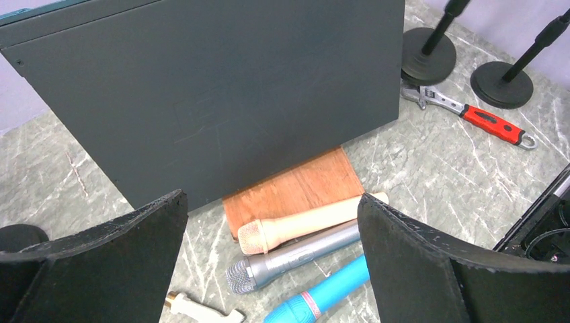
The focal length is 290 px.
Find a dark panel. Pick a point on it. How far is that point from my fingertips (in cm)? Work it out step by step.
Where the fingertips would meet: at (272, 197), depth ≈ 14.9 cm
Dark panel: at (202, 88), depth ≈ 34.2 cm
Forward = object depth - fingertip depth = 34.2 - 14.9 = 19.3 cm
Right of the fingertips ≈ -9.0 cm
Down from the fingertips ≈ -10.6 cm
Total distance = √(forward² + right² + down²) = √(19.3² + (-9.0)² + (-10.6)²) = 23.8 cm
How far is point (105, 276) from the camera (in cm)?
8.1
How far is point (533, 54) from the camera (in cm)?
48.9
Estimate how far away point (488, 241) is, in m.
0.440
